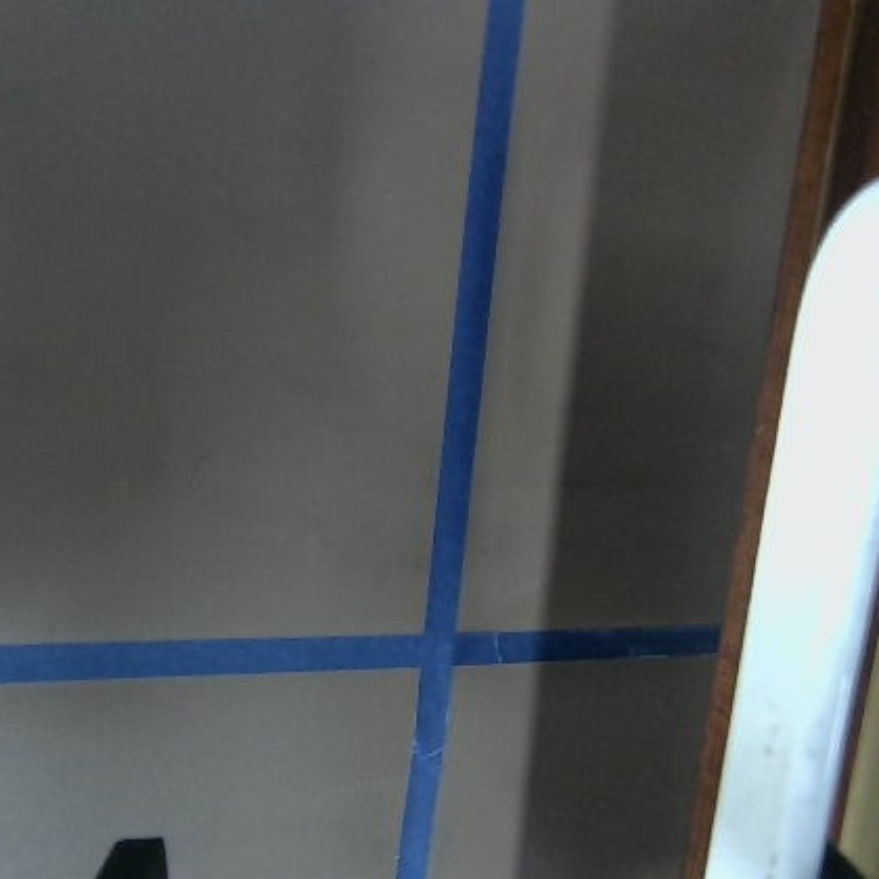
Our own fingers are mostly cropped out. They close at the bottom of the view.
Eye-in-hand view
Operator: How far is the pale looped handle at pixel column 815, row 524 from the end of the gripper fingers?
Robot: 8.1 centimetres
